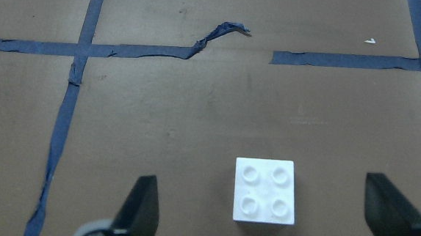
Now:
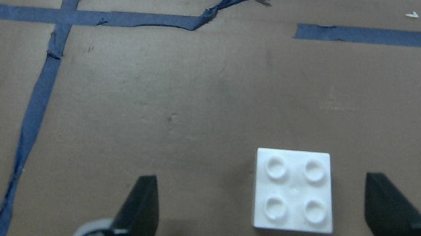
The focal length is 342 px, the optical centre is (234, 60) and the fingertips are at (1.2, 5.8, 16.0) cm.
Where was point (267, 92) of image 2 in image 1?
[247, 110]
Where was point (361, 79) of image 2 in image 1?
[325, 97]
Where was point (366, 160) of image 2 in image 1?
[326, 166]
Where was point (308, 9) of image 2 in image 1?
[283, 38]
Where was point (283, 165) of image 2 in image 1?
[256, 171]
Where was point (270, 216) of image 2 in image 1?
[245, 212]
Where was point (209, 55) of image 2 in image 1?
[199, 80]
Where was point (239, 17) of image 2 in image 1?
[224, 47]
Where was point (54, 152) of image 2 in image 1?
[76, 162]
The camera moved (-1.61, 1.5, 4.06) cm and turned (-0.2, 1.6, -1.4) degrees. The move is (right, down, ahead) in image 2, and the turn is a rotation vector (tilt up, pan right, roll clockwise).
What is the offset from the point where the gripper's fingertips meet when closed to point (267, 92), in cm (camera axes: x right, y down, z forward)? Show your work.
Same point in image 1: (247, 110)
Lens distortion: small
Corrected for the turn = (247, 110) rotated by (0.2, -1.6, 1.4) degrees = (236, 109)
Disparity in x = 236 − 267 = -31 px
Pixels from centre = 236 − 234 = 2 px
Depth = (focal length × move right − pixels from centre × move ahead) / disparity = (342 × (-1.61) − 2 × 4.06) / (-31) = (-550.62 − 8.12) / (-31) = -558.74 / (-31) = 18.0 cm
Right of the camera = (x − centre x) × depth / focal length = (267 − 234) × 18.0 / 342 = 1.7 cm
Down from the camera = (y − centre y) × depth / focal length = (92 − 60) × 18.0 / 342 = 1.7 cm
From the fingertips = (right, down, depth) − fingertips = (1.7, 1.7, 18.0) − (1.2, 5.8, 16.0) = (0.5, -4.1, 2.0) cm
Between the fingers? no
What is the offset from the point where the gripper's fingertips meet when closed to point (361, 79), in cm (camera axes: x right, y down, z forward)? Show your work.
Same point in image 1: (325, 97)
Lens distortion: small
Corrected for the turn = (325, 97) rotated by (0.2, -1.6, 1.4) degrees = (314, 98)
Disparity in x = 314 − 361 = -47 px
Pixels from centre = 314 − 234 = 80 px
Depth = (focal length × move right − pixels from centre × move ahead) / disparity = (342 × (-1.61) − 80 × 4.06) / (-47) = (-550.62 − 324.8) / (-47) = -875.42 / (-47) = 18.6 cm
Right of the camera = (x − centre x) × depth / focal length = (361 − 234) × 18.6 / 342 = 6.9 cm
Down from the camera = (y − centre y) × depth / focal length = (79 − 60) × 18.6 / 342 = 1.0 cm
From the fingertips = (right, down, depth) − fingertips = (6.9, 1.0, 18.6) − (1.2, 5.8, 16.0) = (5.7, -4.8, 2.6) cm
Between the fingers? no
